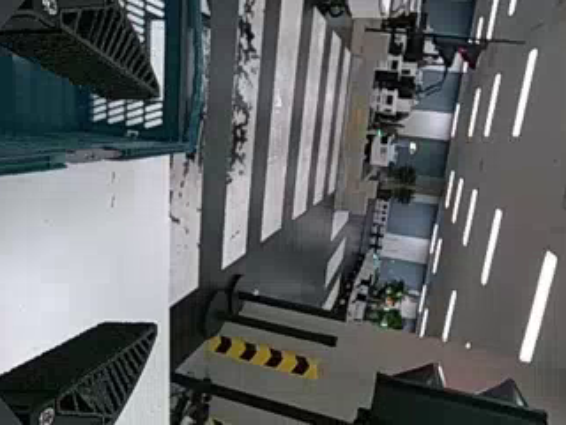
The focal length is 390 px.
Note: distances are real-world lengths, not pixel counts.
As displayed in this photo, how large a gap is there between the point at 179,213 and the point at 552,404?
8.359 feet

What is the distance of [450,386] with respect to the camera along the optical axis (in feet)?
7.925

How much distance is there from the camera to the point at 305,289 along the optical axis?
216.03 inches

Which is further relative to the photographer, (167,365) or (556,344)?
(556,344)

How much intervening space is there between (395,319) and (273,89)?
9087mm

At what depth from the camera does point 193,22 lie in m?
0.432

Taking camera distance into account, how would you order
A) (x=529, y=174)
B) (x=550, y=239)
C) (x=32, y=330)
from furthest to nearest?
1. (x=529, y=174)
2. (x=550, y=239)
3. (x=32, y=330)

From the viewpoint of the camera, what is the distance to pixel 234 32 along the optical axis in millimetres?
2381

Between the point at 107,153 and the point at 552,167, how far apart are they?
15.895 ft

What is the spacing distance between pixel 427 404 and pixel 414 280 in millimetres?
11465

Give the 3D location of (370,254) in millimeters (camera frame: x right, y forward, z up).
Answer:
(2963, 12816, -1401)

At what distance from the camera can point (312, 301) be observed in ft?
20.379

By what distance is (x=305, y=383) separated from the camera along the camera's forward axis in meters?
2.536

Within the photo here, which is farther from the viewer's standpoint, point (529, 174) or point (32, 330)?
point (529, 174)

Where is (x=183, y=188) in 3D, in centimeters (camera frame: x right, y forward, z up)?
(-54.4, 213.3, 13.1)

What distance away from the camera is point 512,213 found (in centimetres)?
521.0

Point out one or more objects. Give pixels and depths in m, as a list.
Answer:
- crate (87, 154): 0.323 m

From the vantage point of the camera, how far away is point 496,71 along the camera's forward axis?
7.777 meters
